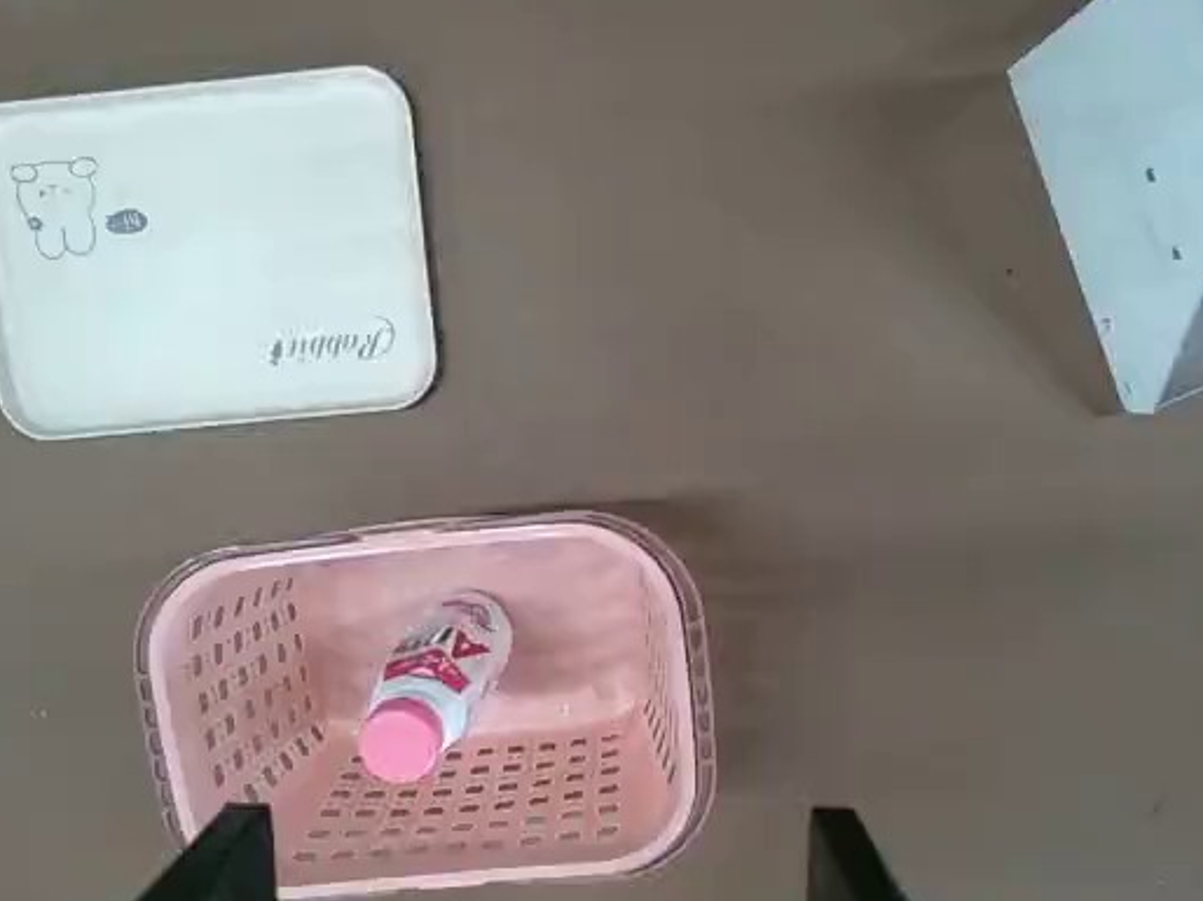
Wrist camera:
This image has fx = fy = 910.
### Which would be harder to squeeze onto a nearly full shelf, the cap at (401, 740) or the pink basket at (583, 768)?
the pink basket

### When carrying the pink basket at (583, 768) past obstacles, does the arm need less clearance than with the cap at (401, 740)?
no

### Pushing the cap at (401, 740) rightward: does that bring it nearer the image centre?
yes

